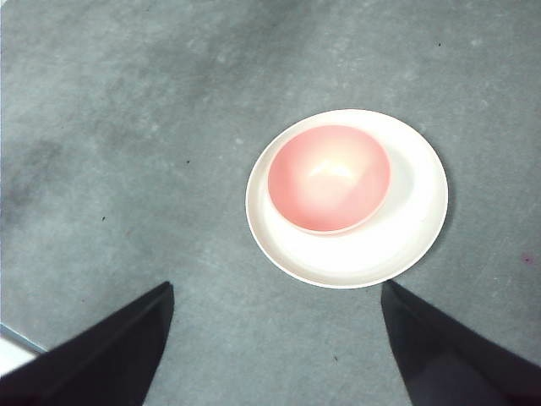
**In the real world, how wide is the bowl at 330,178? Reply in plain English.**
Probably around 0.118 m.

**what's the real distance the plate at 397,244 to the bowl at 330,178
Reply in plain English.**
Looks like 0.104 m.

